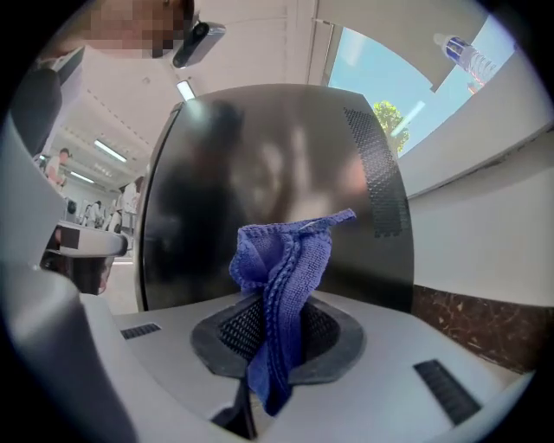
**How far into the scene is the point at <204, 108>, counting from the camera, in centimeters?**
17.6 cm.

